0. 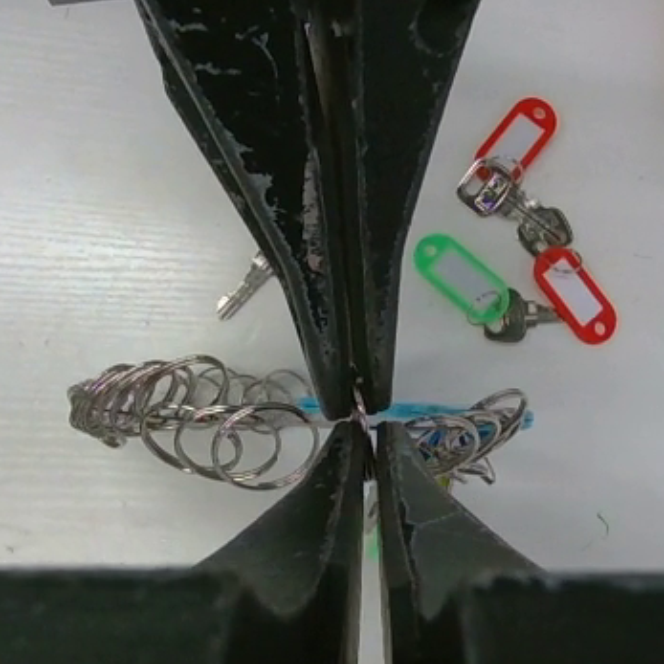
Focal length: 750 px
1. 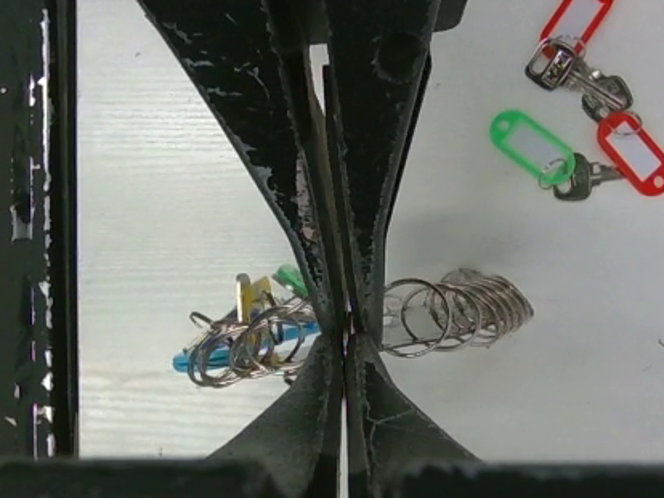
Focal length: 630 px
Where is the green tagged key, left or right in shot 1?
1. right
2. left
1
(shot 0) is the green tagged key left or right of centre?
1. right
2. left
1
